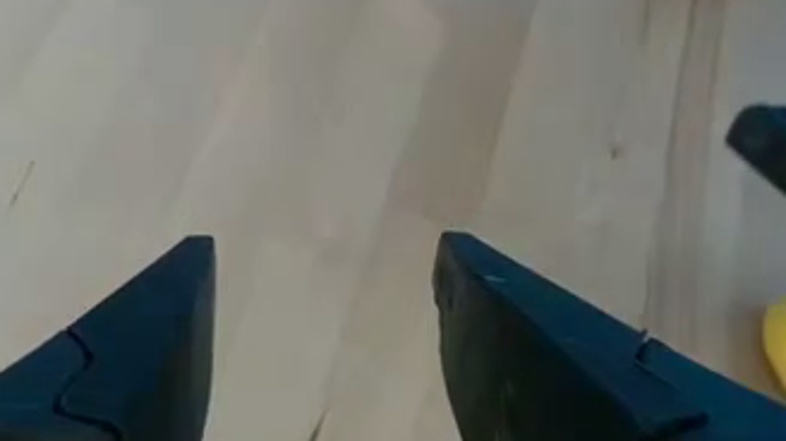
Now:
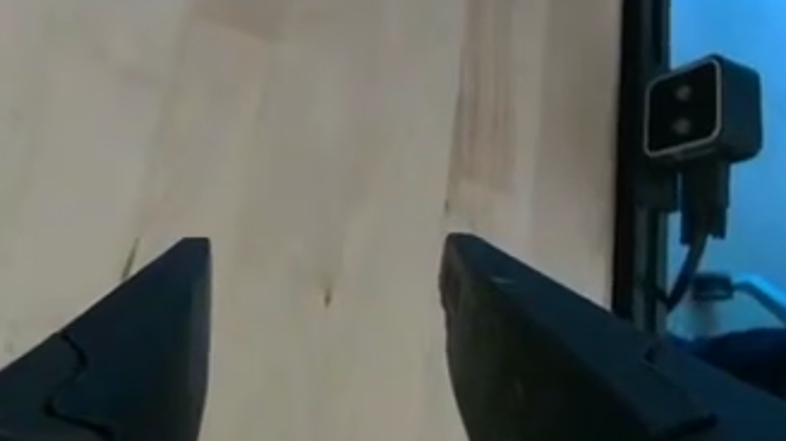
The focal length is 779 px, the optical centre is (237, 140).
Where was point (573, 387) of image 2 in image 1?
on the gripper
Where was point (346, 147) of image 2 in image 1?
hidden
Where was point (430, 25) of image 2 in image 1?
[618, 239]
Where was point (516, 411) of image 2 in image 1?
on the gripper
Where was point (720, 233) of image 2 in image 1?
out of view
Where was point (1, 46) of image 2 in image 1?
[217, 212]
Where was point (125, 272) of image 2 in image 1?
out of view
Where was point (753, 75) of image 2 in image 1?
out of view
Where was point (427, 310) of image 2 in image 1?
on the gripper
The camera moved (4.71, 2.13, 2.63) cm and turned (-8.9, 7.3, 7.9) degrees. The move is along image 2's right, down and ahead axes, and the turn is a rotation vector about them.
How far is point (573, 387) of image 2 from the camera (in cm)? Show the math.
Match in image 1: it moves with the camera, so can't triangulate
Depth by eye: about 6.4 cm
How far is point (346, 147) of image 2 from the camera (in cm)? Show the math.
Match in image 1: hidden, so can't triangulate
Depth by eye: about 36.1 cm
